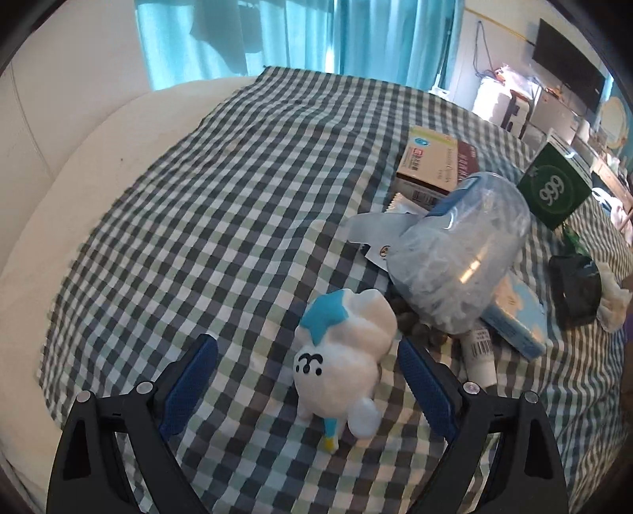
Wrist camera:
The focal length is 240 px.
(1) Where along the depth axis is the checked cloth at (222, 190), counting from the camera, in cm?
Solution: 20.3 centimeters
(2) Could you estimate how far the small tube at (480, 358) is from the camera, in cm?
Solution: 11.8 centimeters
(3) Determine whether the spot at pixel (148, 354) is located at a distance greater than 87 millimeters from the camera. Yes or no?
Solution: yes
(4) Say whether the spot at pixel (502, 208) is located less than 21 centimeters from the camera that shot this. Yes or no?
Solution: yes
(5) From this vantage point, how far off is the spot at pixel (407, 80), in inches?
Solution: 52.3 inches
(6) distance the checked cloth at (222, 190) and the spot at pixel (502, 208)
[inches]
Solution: 8.5 inches
